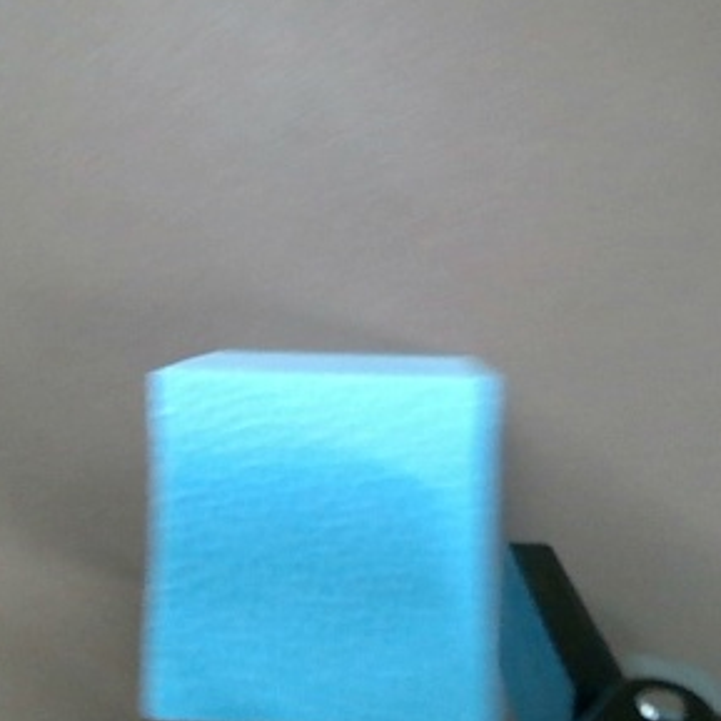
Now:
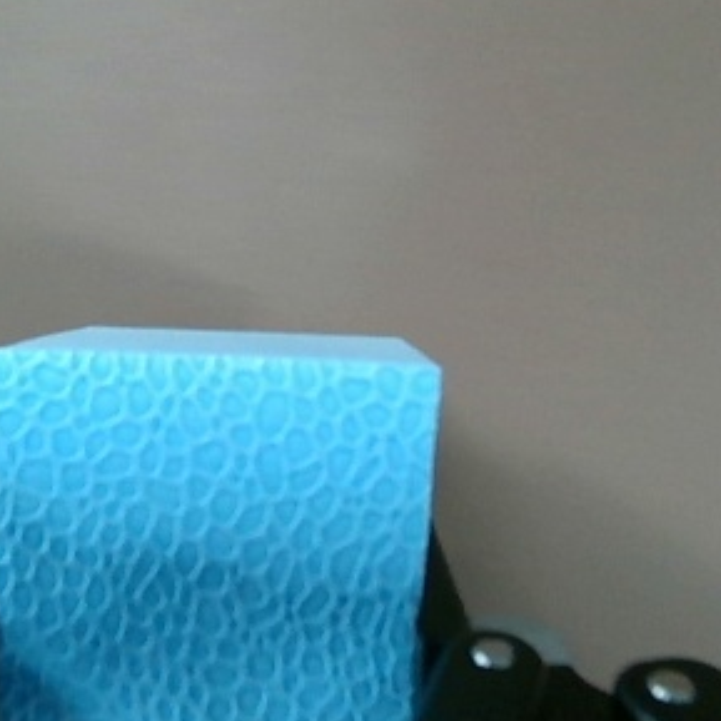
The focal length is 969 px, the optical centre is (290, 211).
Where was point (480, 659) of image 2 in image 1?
on the gripper
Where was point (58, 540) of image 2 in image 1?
moved
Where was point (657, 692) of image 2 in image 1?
on the gripper
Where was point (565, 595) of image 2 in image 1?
out of view
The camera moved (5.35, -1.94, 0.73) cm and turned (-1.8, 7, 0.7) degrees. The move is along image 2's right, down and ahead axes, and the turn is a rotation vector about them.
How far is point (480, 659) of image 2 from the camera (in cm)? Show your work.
Same point in image 1: it moves with the camera, so can't triangulate
Estimated depth ~ 11.3 cm
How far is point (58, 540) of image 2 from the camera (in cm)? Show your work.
Same point in image 1: it moved, so can't triangulate
Estimated depth ~ 12.5 cm
